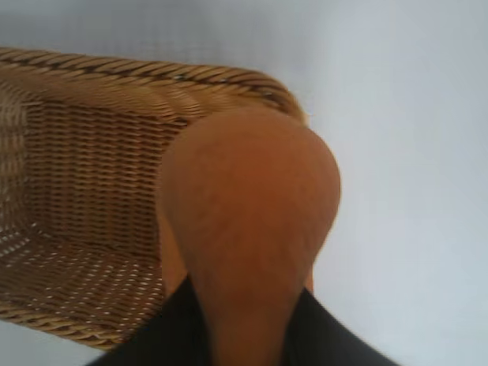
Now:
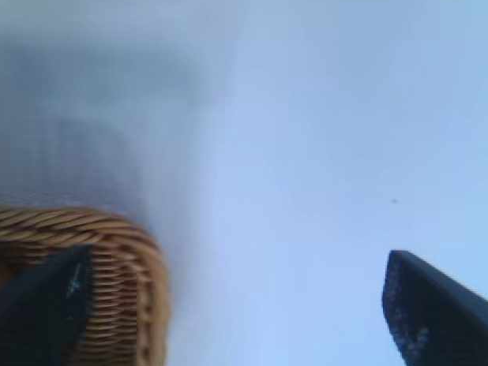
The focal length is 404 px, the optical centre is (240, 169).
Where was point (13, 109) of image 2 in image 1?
[170, 12]
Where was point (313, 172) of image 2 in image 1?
[440, 78]
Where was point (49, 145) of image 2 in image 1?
[196, 44]
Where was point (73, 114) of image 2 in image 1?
[218, 17]
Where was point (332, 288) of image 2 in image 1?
[449, 196]
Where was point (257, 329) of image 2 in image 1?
[367, 228]
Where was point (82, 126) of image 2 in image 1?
[225, 28]
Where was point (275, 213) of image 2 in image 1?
[397, 117]
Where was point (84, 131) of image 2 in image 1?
[226, 32]
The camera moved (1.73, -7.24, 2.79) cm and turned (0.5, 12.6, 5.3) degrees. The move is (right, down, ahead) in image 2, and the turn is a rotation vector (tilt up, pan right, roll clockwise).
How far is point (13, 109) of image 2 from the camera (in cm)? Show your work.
Same point in image 1: (170, 12)
Lens distortion: small
Corrected for the turn = (170, 12) rotated by (-0.5, -12.6, -5.3) degrees = (58, 17)
Shift in y = 17 − 109 = -92 px
Pixels from centre = 17 − 169 = -152 px
Depth = (focal length × move down − pixels from centre × move ahead) / shift = (404 × (-7.24) − (-152) × 2.79) / (-92) = (-2924.96 − (-424.08)) / (-92) = -2500.88 / (-92) = 27.2 cm
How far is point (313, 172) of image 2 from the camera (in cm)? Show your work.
Same point in image 1: (440, 78)
Lens distortion: small
Corrected for the turn = (440, 78) rotated by (-0.5, -12.6, -5.3) degrees = (331, 76)
Shift in y = 76 − 172 = -96 px
Pixels from centre = 76 − 169 = -93 px
Depth = (focal length × move down − pixels from centre × move ahead) / shift = (404 × (-7.24) − (-93) × 2.79) / (-96) = (-2924.96 − (-259.47)) / (-96) = -2665.49 / (-96) = 27.8 cm
